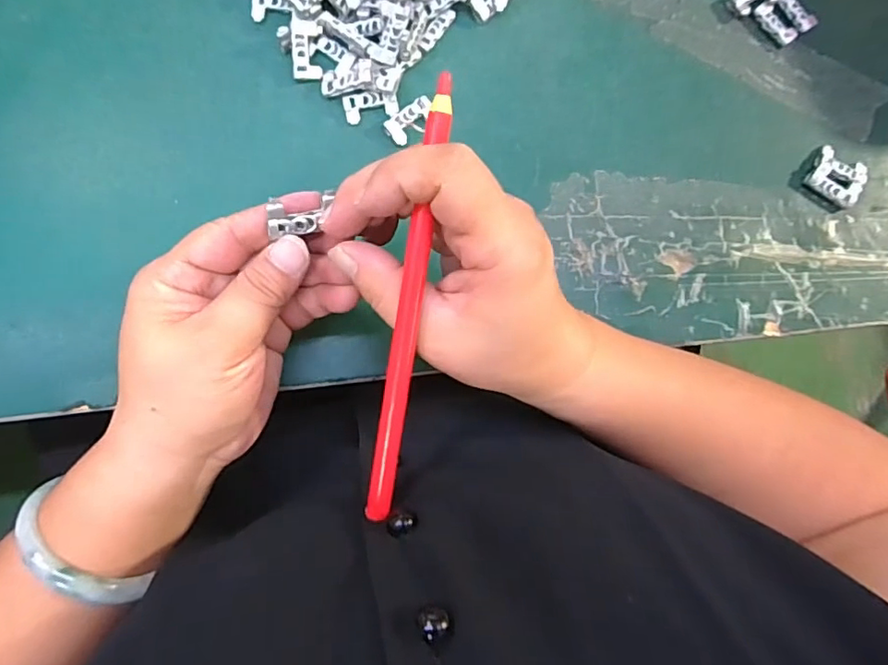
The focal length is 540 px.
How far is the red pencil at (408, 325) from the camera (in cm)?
20.0
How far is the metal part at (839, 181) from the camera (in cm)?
32.9
